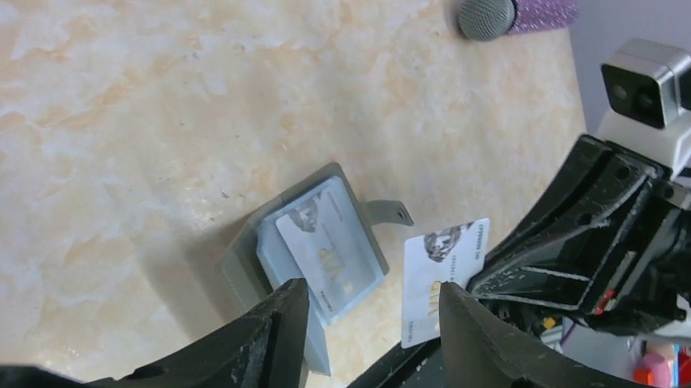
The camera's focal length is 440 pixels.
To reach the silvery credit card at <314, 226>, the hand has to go left.
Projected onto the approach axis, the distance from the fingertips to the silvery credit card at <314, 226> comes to 0.126 m.
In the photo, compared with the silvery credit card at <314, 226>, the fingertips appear lower.
